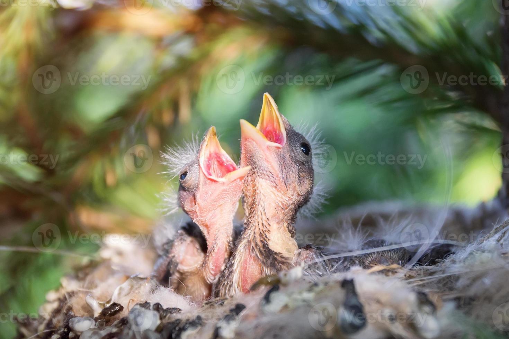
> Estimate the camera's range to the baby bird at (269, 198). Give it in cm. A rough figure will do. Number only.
10
